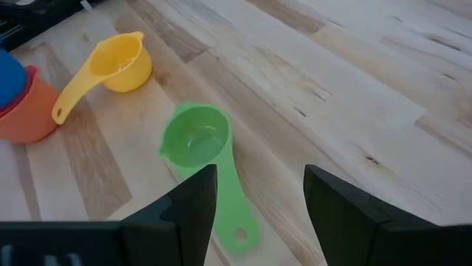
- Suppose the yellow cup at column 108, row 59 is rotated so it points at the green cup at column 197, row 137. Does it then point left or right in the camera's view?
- right
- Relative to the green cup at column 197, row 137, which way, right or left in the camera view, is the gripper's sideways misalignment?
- right
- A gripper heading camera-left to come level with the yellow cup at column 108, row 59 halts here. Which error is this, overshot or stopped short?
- stopped short
